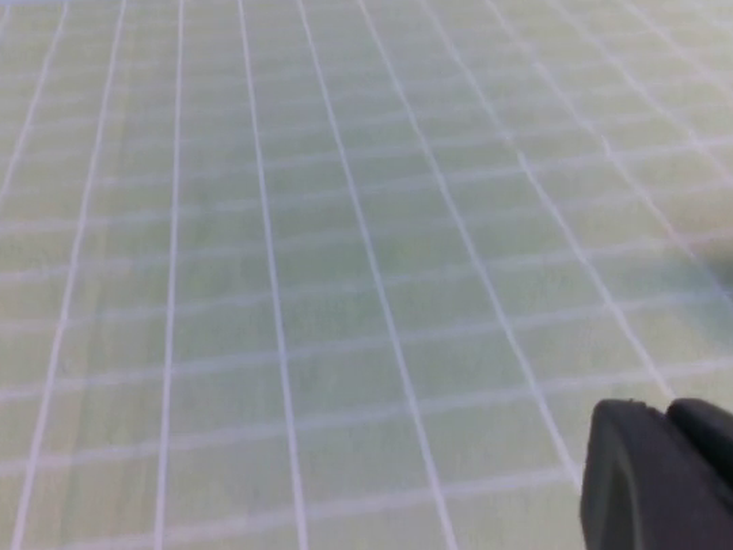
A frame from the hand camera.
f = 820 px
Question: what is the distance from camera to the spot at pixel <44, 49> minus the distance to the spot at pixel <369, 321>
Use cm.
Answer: Estimated 26.3 centimetres.

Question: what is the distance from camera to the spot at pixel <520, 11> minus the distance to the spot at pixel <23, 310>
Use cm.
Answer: Estimated 25.3 centimetres.

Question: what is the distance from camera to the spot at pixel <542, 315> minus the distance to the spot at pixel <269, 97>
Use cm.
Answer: Estimated -18.2 centimetres.

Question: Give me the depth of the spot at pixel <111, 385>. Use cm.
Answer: Close to 33.2 centimetres.

